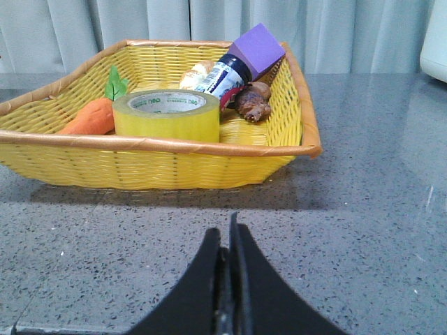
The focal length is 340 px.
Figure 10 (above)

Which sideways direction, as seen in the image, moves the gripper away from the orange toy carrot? right
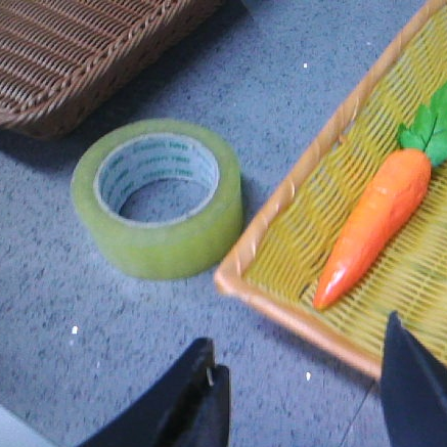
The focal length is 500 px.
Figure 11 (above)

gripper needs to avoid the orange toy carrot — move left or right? left
